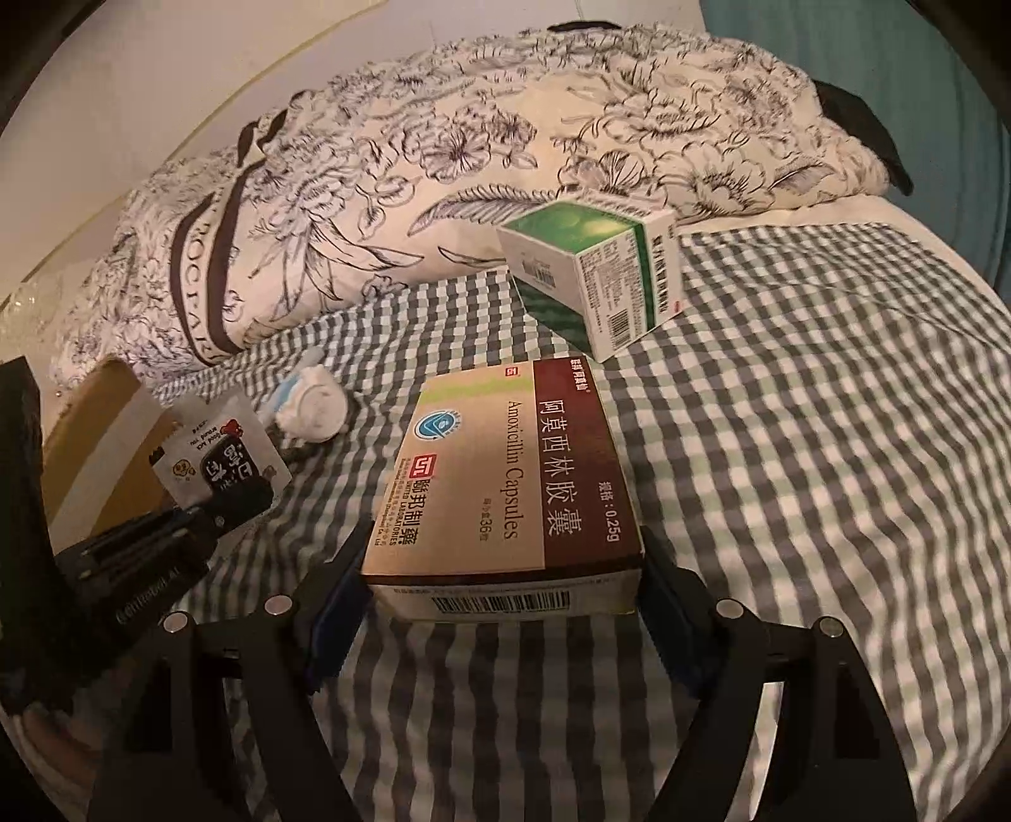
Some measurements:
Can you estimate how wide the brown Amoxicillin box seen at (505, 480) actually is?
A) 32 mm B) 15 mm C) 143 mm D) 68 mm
D)

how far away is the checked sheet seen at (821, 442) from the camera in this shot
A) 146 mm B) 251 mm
A)

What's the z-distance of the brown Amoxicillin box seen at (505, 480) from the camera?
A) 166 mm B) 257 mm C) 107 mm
C)

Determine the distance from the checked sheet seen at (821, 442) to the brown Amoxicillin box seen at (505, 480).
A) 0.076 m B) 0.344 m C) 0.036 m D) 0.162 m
D)

